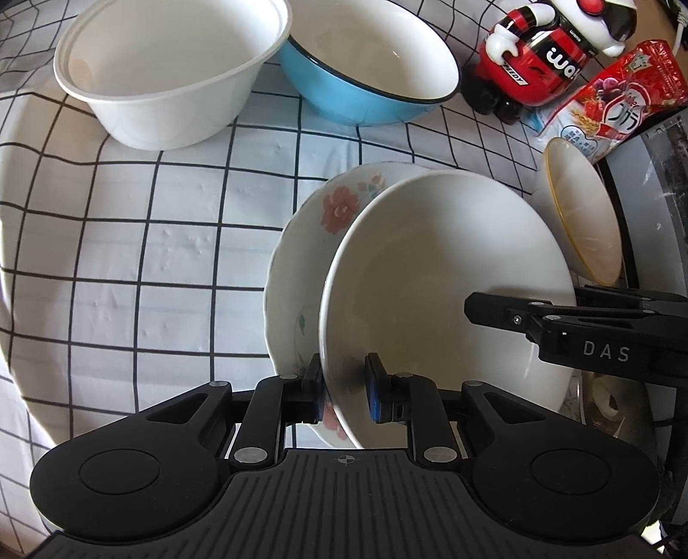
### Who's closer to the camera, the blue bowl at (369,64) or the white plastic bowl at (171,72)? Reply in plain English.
It's the white plastic bowl.

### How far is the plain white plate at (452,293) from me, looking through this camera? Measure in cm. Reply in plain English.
That's 18.4 cm.

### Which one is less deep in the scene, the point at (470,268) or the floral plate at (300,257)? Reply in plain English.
The floral plate at (300,257) sits closer.

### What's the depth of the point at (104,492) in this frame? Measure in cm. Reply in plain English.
I'd say 3.9 cm.

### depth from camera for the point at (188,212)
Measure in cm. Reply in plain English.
It's about 17.8 cm away.

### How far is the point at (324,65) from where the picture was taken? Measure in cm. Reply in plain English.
Its depth is about 15.4 cm.

